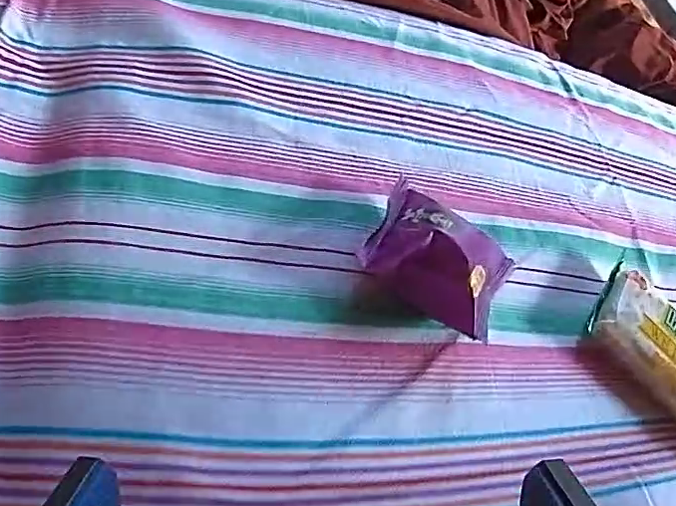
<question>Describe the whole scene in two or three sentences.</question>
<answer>A shiny purple packet rests near the middle of a cloth with pink, green, white and blue stripes. A pale packet with green and yellow markings is partly in view at the right edge, and some reddish-brown fabric is bunched at the top right. Two dark gripper tips show at the bottom.</answer>
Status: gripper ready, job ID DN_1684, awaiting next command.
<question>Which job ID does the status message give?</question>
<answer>DN_1684</answer>
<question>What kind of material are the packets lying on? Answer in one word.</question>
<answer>Cloth</answer>
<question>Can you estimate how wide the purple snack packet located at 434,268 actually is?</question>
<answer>0.054 meters</answer>
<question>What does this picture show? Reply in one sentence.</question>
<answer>A purple wrapped packet and part of a pale packet lie on a colorful striped cloth, with gripper tips at the bottom edge.</answer>
